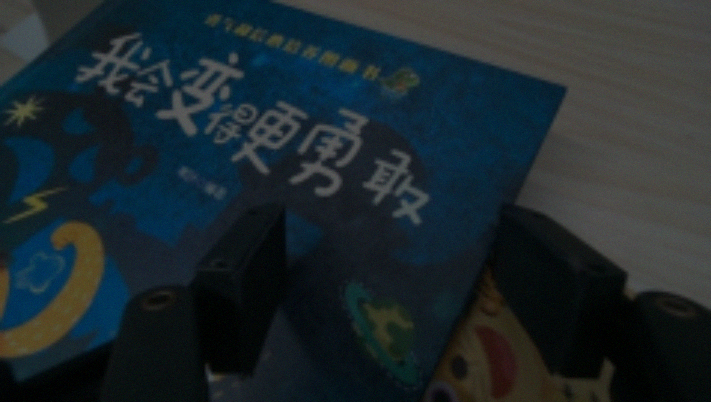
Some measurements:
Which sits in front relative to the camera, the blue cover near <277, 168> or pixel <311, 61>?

The blue cover near <277, 168> is the nearer one.

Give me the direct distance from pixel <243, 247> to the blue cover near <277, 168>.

My estimate is 45 millimeters.

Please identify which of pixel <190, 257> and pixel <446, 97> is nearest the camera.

Pixel <190, 257> is closer to the camera.

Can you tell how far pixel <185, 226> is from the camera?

It's 102 millimeters away.

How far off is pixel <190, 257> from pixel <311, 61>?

About 91 millimeters.

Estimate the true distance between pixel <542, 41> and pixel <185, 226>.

Around 190 millimeters, point to point.

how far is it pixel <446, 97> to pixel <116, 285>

115 millimeters

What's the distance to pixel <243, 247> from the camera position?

71 millimeters.

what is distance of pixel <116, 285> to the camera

Its depth is about 96 millimeters.

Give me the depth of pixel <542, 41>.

Approximately 187 millimeters.

